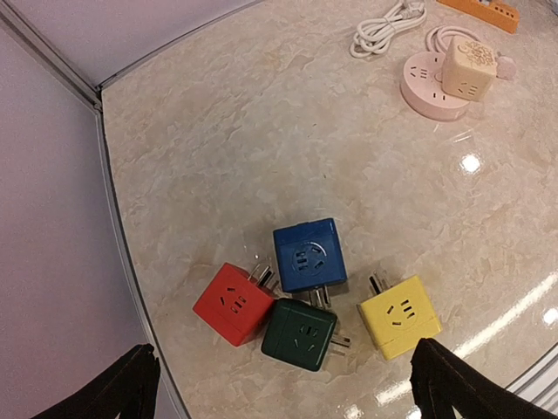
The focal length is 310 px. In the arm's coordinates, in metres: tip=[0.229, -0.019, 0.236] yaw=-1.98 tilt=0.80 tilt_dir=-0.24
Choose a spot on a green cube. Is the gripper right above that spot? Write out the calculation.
Green cube: at (297, 338)
Going straight down, the gripper lands at: (317, 331)
Offset right in the image ~ -0.017 m
Offset up in the image ~ -0.005 m
Image right, in the arm's axes = (cos(yaw), sin(yaw)) = (cos(-1.98), sin(-1.98)) = (-0.398, -0.917)
Image up, in the arm's axes = (-sin(yaw), cos(yaw)) = (0.917, -0.398)
Move = offset right * image right + offset up * image up = -0.017 * (-0.398, -0.917) + (-0.005) * (0.917, -0.398) = (0.002, 0.018) m
Goal = tip + move = (0.229, -0.019) + (0.002, 0.018) = (0.231, -0.001) m
Distance to move = sqrt(0.002**2 + 0.018**2) = 0.018 m
Lined up (within 0.02 m)? 0.018 < 0.02, so yes
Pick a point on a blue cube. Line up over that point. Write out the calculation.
Blue cube: at (310, 264)
Going straight down, the gripper lands at: (317, 331)
Offset right in the image ~ -0.003 m
Offset up in the image ~ 0.061 m
Image right, in the arm's axes = (cos(yaw), sin(yaw)) = (cos(-1.98), sin(-1.98)) = (-0.398, -0.917)
Image up, in the arm's axes = (-sin(yaw), cos(yaw)) = (0.917, -0.398)
Move = offset right * image right + offset up * image up = -0.003 * (-0.398, -0.917) + 0.061 * (0.917, -0.398) = (0.057, -0.022) m
Goal = tip + move = (0.229, -0.019) + (0.057, -0.022) = (0.286, -0.041) m
Distance to move = sqrt(0.057**2 + (-0.022)**2) = 0.061 m
Lined up before the move (within 0.02 m)? 0.061 >= 0.02, so no
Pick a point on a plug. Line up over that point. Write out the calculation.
Plug: at (235, 305)
Going straight down, the gripper lands at: (317, 331)
Offset right in the image ~ -0.073 m
Offset up in the image ~ 0.025 m
Image right, in the arm's axes = (cos(yaw), sin(yaw)) = (cos(-1.98), sin(-1.98)) = (-0.398, -0.917)
Image up, in the arm's axes = (-sin(yaw), cos(yaw)) = (0.917, -0.398)
Move = offset right * image right + offset up * image up = -0.073 * (-0.398, -0.917) + 0.025 * (0.917, -0.398) = (0.052, 0.057) m
Goal = tip + move = (0.229, -0.019) + (0.052, 0.057) = (0.281, 0.038) m
Distance to move = sqrt(0.052**2 + 0.057**2) = 0.077 m
Lined up before the move (within 0.02 m)? 0.077 >= 0.02, so no
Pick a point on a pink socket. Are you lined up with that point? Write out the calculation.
Pink socket: at (423, 93)
Going straight down, the gripper lands at: (317, 331)
Offset right in the image ~ 0.149 m
Offset up in the image ~ 0.260 m
Image right, in the arm's axes = (cos(yaw), sin(yaw)) = (cos(-1.98), sin(-1.98)) = (-0.398, -0.917)
Image up, in the arm's axes = (-sin(yaw), cos(yaw)) = (0.917, -0.398)
Move = offset right * image right + offset up * image up = 0.149 * (-0.398, -0.917) + 0.260 * (0.917, -0.398) = (0.179, -0.240) m
Goal = tip + move = (0.229, -0.019) + (0.179, -0.240) = (0.408, -0.259) m
Distance to move = sqrt(0.179**2 + (-0.240)**2) = 0.299 m
Lined up (within 0.02 m)? 0.299 >= 0.02, so no
